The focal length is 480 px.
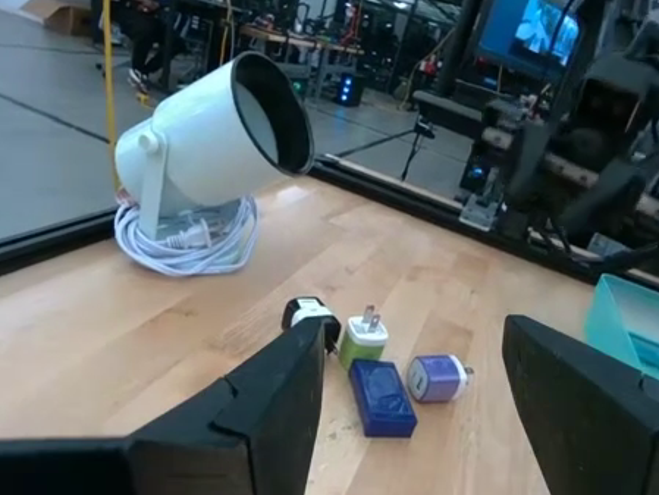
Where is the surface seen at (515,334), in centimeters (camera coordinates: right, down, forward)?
(3.9, 1.8, 9.6)

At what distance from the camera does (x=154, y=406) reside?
30.1cm

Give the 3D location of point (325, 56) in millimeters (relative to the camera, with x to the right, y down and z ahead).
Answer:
(-38, -2079, 5199)

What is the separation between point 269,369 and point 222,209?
404 millimetres

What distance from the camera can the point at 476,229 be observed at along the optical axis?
0.723 metres

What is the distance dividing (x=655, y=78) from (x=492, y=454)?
302 millimetres

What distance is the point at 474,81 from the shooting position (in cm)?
119.4

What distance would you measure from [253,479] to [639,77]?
397mm

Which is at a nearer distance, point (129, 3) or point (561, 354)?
point (561, 354)

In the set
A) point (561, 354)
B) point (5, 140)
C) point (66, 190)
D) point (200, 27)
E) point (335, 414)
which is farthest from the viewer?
point (200, 27)

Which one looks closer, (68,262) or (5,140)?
(68,262)

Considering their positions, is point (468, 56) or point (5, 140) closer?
point (468, 56)

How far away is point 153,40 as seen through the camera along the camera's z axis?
4.635 metres

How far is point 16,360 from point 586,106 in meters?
0.439

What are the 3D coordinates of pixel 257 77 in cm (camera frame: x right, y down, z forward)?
(-6.4, -15.3, 43.3)

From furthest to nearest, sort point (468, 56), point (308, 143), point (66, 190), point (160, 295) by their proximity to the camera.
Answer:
point (66, 190)
point (468, 56)
point (308, 143)
point (160, 295)

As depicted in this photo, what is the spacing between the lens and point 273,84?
1.453 ft

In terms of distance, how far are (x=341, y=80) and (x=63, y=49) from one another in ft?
9.902

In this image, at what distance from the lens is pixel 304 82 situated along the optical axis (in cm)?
530.0

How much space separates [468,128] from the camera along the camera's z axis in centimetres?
115.3

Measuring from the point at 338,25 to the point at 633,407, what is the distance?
5628mm

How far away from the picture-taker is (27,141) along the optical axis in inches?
114.23

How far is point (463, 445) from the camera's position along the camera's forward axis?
1.074 ft
